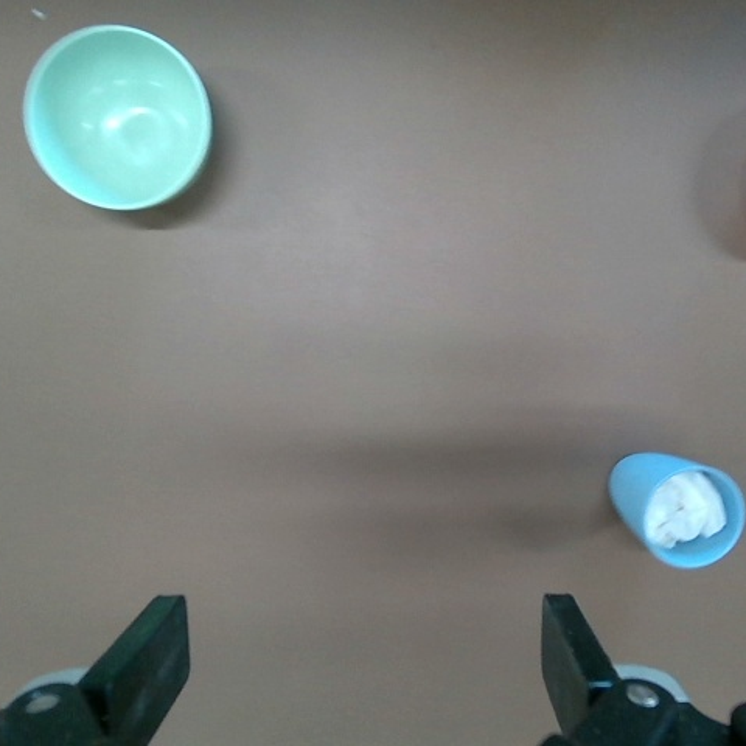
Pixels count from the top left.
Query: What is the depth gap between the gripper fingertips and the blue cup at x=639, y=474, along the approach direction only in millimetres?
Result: 327mm
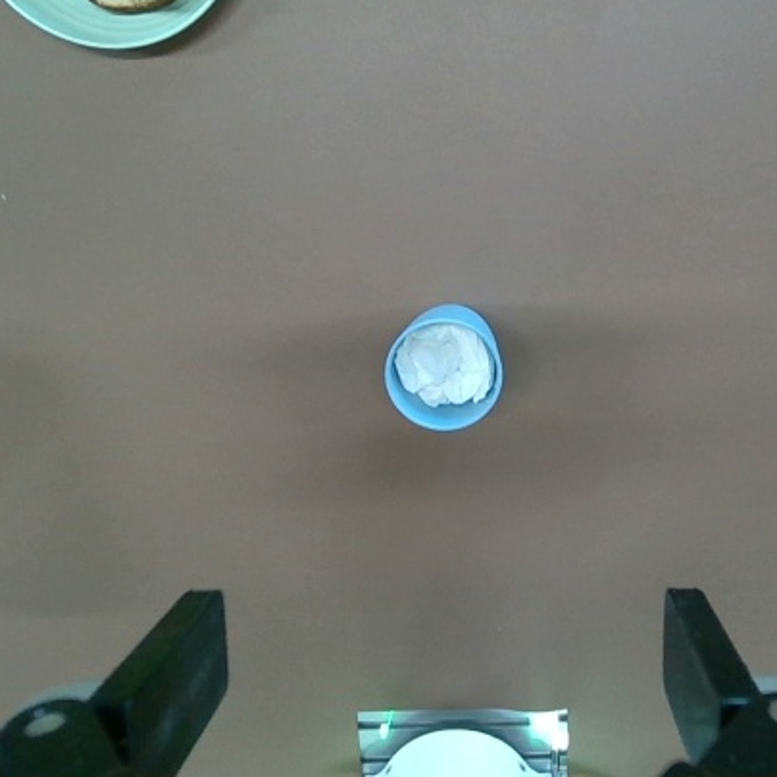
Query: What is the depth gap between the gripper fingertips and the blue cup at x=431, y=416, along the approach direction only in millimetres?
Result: 353mm
